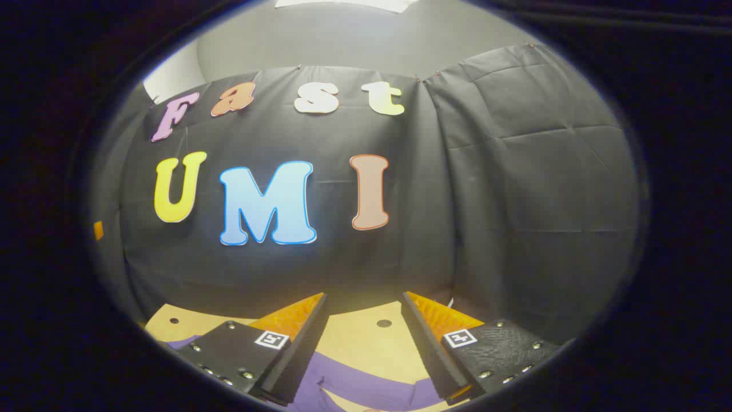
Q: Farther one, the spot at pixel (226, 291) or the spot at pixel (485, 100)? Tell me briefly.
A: The spot at pixel (485, 100), by depth.
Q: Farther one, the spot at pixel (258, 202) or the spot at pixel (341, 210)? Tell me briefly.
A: The spot at pixel (341, 210), by depth.
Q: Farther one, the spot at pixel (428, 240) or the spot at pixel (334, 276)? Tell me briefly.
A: The spot at pixel (428, 240), by depth.
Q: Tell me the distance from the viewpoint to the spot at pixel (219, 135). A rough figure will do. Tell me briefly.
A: 48 centimetres, roughly.
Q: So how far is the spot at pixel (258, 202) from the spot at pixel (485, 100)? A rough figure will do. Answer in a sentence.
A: I'd say 107 centimetres.
